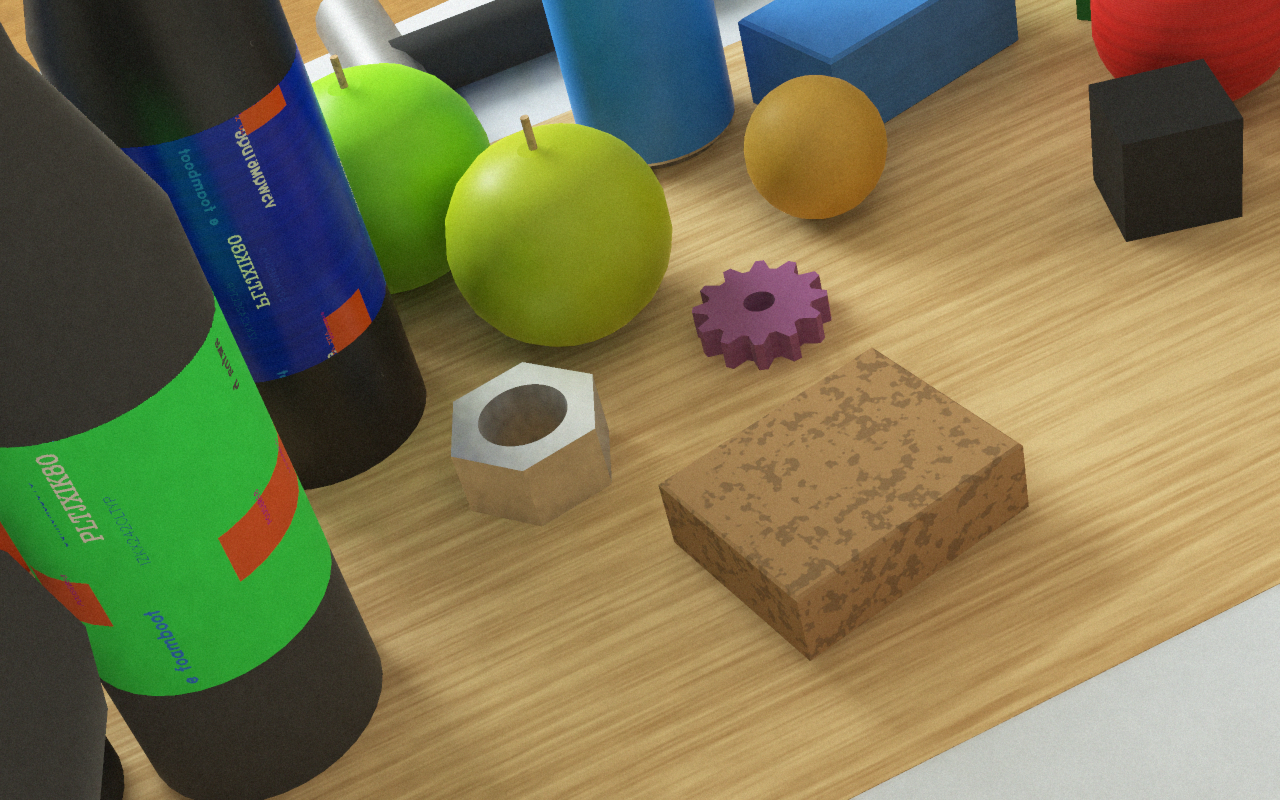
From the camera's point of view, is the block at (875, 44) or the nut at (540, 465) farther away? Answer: block
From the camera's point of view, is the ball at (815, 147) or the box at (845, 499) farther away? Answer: ball
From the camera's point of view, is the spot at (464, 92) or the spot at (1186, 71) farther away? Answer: spot at (464, 92)
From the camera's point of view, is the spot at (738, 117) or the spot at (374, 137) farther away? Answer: spot at (738, 117)
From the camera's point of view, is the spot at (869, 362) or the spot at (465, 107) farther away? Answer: spot at (465, 107)
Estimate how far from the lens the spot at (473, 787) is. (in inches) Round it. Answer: 16
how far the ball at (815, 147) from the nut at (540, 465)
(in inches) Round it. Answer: 5
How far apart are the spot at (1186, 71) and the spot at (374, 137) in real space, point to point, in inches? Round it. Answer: 9
